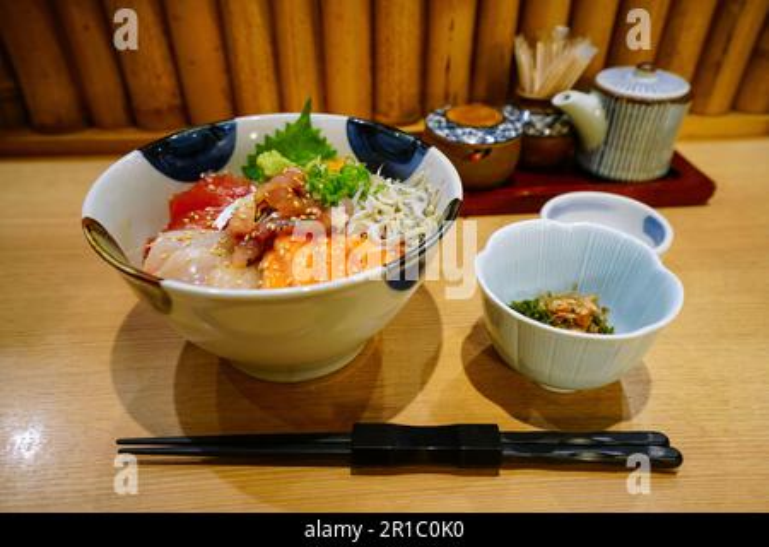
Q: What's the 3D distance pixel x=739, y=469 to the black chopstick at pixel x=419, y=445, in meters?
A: Straight line: 0.133 metres.
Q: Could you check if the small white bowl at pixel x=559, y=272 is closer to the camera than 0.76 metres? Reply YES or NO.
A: YES.
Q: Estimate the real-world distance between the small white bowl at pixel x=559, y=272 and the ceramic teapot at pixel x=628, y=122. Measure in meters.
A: Best guess: 0.166 metres.
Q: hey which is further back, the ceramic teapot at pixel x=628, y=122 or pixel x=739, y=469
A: Farther: the ceramic teapot at pixel x=628, y=122
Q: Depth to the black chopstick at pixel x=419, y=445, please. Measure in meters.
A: About 0.290 metres from the camera.
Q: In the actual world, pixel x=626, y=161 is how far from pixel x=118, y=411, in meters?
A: The distance is about 0.363 metres.
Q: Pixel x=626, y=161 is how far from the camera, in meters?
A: It's roughly 0.493 metres from the lens.
